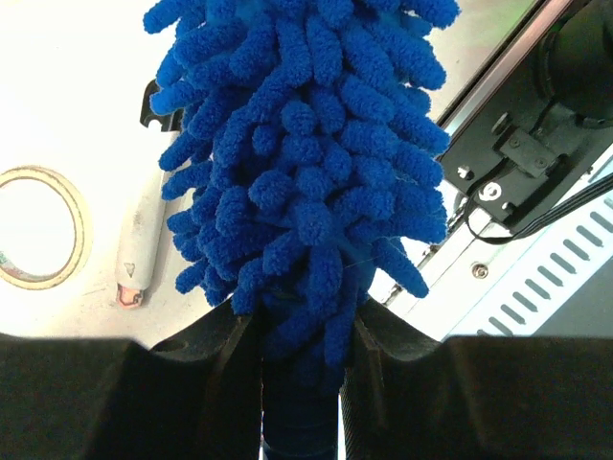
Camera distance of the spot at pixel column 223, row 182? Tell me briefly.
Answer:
About 4.1 in.
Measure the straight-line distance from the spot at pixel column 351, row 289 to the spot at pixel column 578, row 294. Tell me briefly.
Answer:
Best guess: 8.3 in.
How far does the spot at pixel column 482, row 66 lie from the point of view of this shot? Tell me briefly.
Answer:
Looks like 9.0 in.
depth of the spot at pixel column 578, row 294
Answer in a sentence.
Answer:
The camera is 9.3 in from the spot at pixel column 578, row 294.
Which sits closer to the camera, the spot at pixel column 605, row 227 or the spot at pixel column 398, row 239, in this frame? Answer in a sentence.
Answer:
It looks like the spot at pixel column 398, row 239 is nearer.
